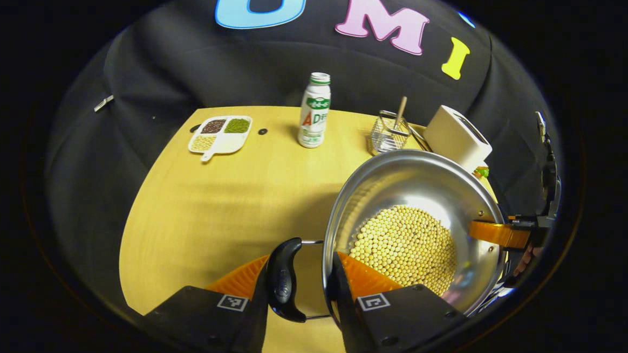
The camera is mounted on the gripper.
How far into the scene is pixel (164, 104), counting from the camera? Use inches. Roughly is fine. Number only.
17
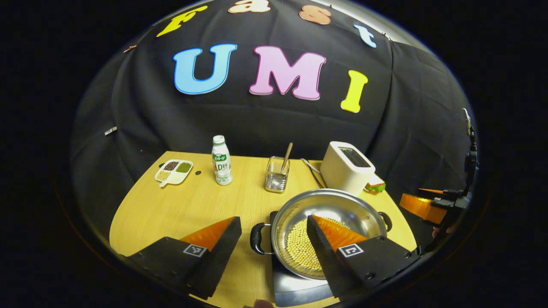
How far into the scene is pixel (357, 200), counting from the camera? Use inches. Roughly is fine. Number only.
11
